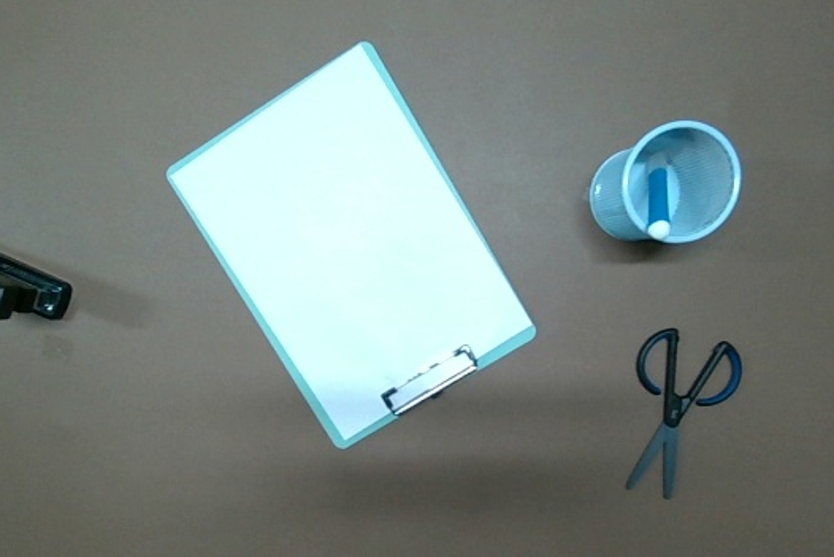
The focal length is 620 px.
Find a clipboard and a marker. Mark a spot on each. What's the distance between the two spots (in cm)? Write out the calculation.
Clipboard: pixel (325, 203), depth ~ 56.4 cm
Marker: pixel (657, 167), depth ~ 52.3 cm
Gap across the image ~ 29.0 cm
Depth gap = 56.4 - 52.3 = 4.1 cm
Total distance = sqrt(gap across the image**2 + depth gap**2) = sqrt(29.0**2 + 4.1**2) = 29.3 cm
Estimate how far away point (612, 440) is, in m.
0.587
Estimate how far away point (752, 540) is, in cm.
59.6
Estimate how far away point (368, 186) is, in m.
0.561
